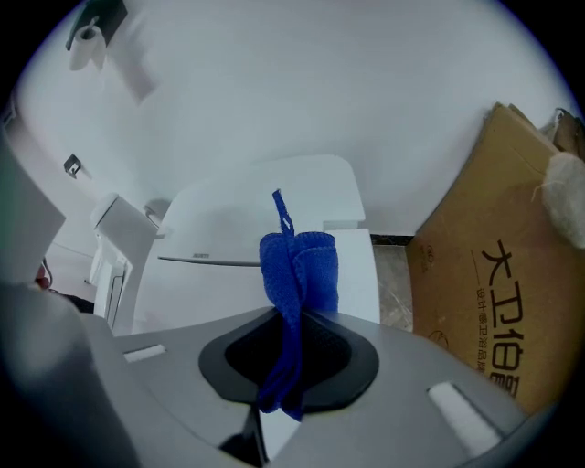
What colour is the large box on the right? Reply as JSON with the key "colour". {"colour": "brown"}
So how far away from us is the spot at pixel (325, 139) in this picture? [centimetres] A rough figure will do. 29 cm.
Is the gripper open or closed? Closed on a cloth
If I'm looking through this camera, how far away is the lid @ (211, 289)? [centimetres] A rough figure will do. 15 cm.
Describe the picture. A gripper holds a blue cloth in front of a white toilet, with a large cardboard box on the right and a paper roll on the wall at the upper left.
Need the farther of the spot at pixel (308, 264) and the spot at pixel (227, 133) from the camera. The spot at pixel (227, 133).
From this vantage point, how far off is the folded blue cloth @ (299, 264)? [centimetres] A rough figure will do. 10 cm.
